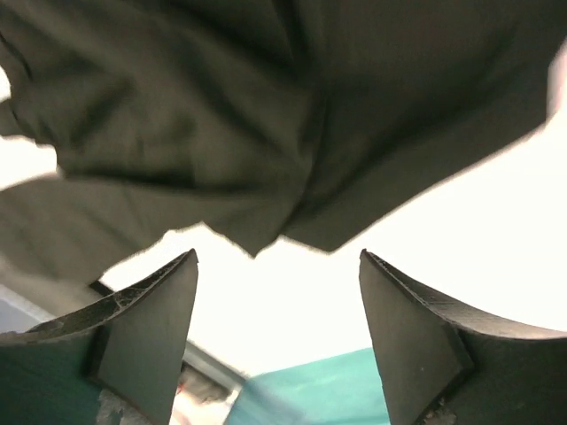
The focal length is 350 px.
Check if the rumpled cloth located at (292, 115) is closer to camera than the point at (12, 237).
yes

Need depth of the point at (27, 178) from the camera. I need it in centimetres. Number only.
28.4

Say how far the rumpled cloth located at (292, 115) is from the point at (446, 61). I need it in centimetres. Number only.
7.7

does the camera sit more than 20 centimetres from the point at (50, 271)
yes

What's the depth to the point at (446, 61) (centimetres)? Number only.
15.6

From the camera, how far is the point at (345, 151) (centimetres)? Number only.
19.0

